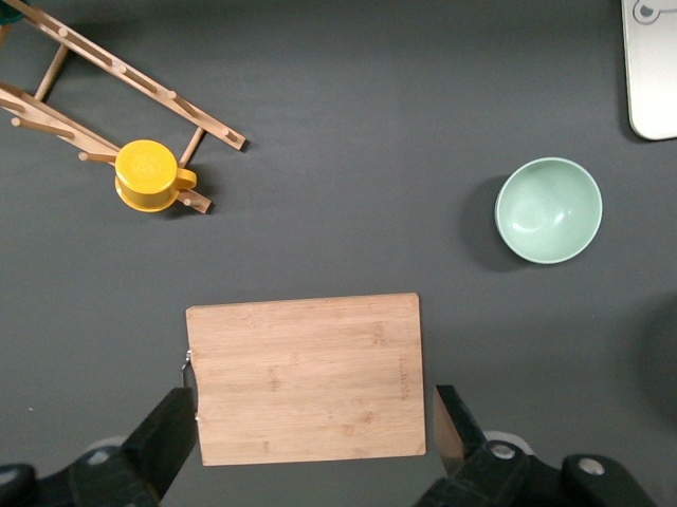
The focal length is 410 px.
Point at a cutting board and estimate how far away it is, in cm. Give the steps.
Position in the image: (304, 379)
Opposite edges: (197, 386), (421, 373)
Size in the image = √((421 - 197)² + (386 - 373)²) = 224 px
Actual size ≈ 32.6 cm
Depth = focal length · actual size / size in the image = 410 · 32.6 / 224 = 59.7 cm
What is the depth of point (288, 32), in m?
0.56
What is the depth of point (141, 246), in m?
0.59
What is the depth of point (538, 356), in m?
0.59
